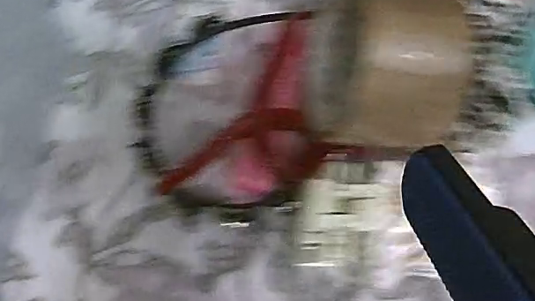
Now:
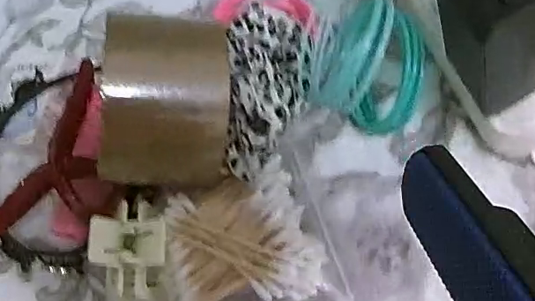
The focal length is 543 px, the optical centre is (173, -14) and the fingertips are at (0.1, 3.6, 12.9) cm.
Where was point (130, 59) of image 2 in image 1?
[404, 22]
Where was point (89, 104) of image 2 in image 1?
[286, 53]
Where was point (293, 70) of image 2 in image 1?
[518, 52]
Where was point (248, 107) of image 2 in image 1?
[492, 86]
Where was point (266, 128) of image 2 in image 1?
[504, 108]
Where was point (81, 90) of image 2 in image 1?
[281, 38]
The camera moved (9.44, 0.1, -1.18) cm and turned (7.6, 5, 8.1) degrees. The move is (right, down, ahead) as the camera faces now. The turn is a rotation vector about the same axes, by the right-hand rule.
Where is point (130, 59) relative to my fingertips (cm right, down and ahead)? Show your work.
Match in image 1: (404, 22)
Lens distortion: large, but it mostly cancels out here
Without the rotation = (404, 22) rotated by (-7.6, -5, -8.1) degrees = (360, 64)
Disparity in x = 360 - 130 = 230 px
Pixels from centre = 360 - 173 = 187 px
Depth = (focal length * move right - pixels from centre * move ahead) / disparity = (543 * 9.44 - 187 * (-1.18)) / 230 = (5125.92 - (-220.66)) / 230 = 5346.58 / 230 = 23.2 cm
Right of the camera = (x - centre x) * depth / focal length = (130 - 173) * 23.2 / 543 = -1.8 cm
Down from the camera = (y - centre y) * depth / focal length = (59 - (-14)) * 23.2 / 543 = 3.1 cm
From the fingertips = (right, down, depth) - fingertips = (-1.8, 3.1, 23.2) - (0.1, 3.6, 12.9) = (-1.9, -0.5, 10.3) cm
Between the fingers? no
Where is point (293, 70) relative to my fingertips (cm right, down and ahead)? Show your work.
Match in image 1: (518, 52)
Lens distortion: too large to triangulate
Depth by eye: about 23.8 cm
Right of the camera: about 5.4 cm
Down from the camera: about 3.8 cm
From the fingertips = (right, down, depth) - fingertips = (5.4, 3.8, 23.8) - (0.1, 3.6, 12.9) = (5.3, 0.2, 10.9) cm
Between the fingers? no
